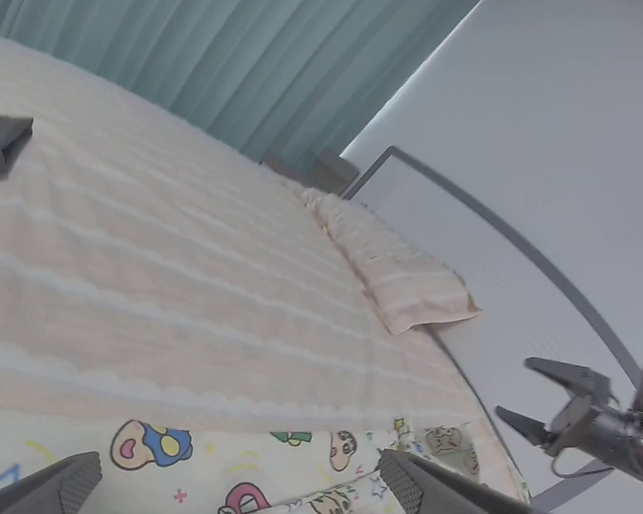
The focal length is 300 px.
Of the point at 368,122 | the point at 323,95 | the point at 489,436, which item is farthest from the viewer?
the point at 368,122

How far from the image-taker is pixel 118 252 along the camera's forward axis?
0.23 meters

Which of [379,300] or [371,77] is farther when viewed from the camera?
[371,77]

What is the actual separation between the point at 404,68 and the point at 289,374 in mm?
1805

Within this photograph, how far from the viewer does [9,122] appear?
0.20 m

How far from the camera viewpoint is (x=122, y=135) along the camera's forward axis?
18.49 inches

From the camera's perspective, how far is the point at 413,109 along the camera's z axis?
1522mm

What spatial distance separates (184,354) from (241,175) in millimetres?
717

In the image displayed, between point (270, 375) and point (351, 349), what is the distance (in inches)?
8.22

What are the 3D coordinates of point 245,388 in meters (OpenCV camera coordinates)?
(-0.061, 0.109, 0.226)

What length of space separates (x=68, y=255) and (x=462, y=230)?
1.17 metres

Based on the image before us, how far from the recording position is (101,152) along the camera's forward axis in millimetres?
358

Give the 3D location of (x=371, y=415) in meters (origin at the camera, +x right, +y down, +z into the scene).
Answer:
(0.070, 0.193, 0.345)

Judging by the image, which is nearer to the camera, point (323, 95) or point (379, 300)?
point (379, 300)

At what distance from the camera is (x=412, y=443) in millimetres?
332

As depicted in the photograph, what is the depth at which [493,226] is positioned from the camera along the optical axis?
1.04m

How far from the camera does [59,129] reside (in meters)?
0.32

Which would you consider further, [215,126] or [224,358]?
[215,126]

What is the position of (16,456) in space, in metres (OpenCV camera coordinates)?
(-0.129, 0.084, 0.065)

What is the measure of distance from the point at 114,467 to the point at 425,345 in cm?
88.3

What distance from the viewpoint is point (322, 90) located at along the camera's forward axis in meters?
1.52

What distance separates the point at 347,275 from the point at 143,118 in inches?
26.45

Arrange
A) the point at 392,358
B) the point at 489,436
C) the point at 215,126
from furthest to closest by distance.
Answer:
1. the point at 215,126
2. the point at 489,436
3. the point at 392,358
